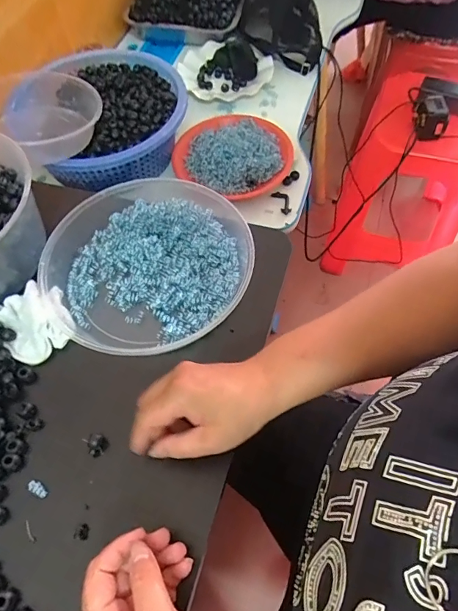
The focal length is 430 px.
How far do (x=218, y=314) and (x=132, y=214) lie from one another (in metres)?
0.17

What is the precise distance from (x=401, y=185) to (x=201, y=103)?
940 mm

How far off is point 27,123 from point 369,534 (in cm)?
66.7

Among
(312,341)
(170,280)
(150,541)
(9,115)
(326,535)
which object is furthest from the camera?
(9,115)

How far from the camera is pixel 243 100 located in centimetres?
78.0

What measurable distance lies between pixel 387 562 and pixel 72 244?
1.427 feet

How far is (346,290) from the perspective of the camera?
52.59 inches

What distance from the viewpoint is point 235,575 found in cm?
99.7

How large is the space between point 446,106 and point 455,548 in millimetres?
982

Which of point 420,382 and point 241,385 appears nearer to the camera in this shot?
point 420,382

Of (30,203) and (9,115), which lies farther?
(9,115)

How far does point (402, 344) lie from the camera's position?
14.21 inches

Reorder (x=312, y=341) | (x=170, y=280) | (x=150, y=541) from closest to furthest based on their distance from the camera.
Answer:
(x=150, y=541) → (x=312, y=341) → (x=170, y=280)

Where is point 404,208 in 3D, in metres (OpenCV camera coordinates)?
(0.649, -0.356, 1.571)

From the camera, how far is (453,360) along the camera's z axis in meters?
0.27

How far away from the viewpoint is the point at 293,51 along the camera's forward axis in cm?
81.4

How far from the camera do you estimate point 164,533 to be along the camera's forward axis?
1.102 ft

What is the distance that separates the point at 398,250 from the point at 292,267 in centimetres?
31.3

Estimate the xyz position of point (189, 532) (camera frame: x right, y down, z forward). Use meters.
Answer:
(-0.035, 0.201, 0.377)

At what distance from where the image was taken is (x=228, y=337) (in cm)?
45.1

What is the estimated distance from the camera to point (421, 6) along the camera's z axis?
115.1 centimetres

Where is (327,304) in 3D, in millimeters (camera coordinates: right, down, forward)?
(306, -3, 1319)

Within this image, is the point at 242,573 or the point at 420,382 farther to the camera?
the point at 242,573
